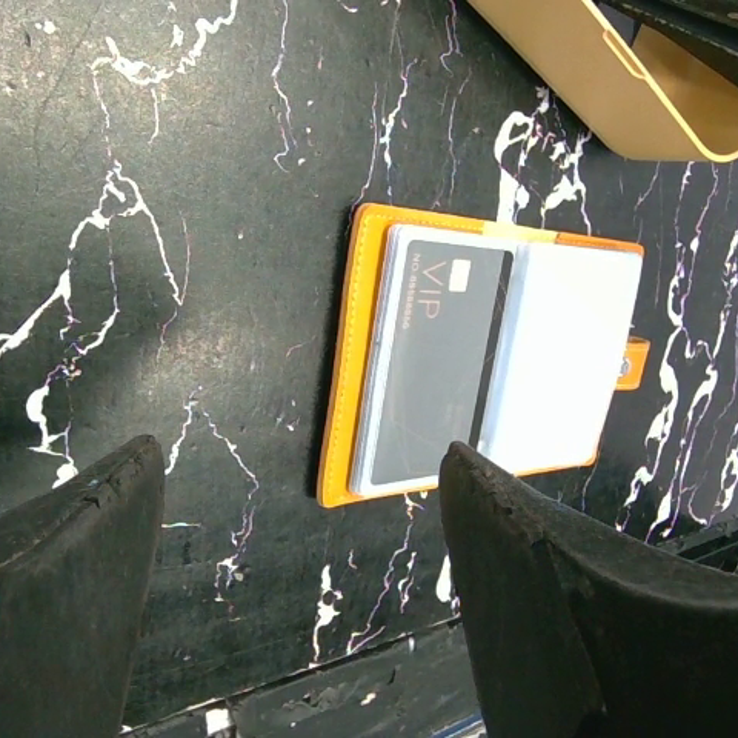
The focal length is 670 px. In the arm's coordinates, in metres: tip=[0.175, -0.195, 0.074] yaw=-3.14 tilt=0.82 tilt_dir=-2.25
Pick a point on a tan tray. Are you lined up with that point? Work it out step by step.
Tan tray: at (668, 114)
Spot straight below the gripper: (186, 388)
Offset right in the picture ≈ 0.157 m
Offset up in the picture ≈ 0.083 m
Picture right, in the arm's axes = (cos(yaw), sin(yaw)) = (cos(-3.14), sin(-3.14)) = (-1.000, -0.002)
Picture up, in the arm's axes = (-sin(yaw), cos(yaw)) = (0.002, -1.000)
Move = offset right × picture right + offset up × picture up = 0.157 × (-1.000, -0.002) + 0.083 × (0.002, -1.000) = (-0.157, -0.083) m
Target = tip + move = (0.175, -0.195) + (-0.157, -0.083) = (0.018, -0.278) m
Length of the move = √((-0.157)² + (-0.083)²) = 0.178 m
Lined up (within 0.02 m)? 0.178 ≥ 0.02, so no
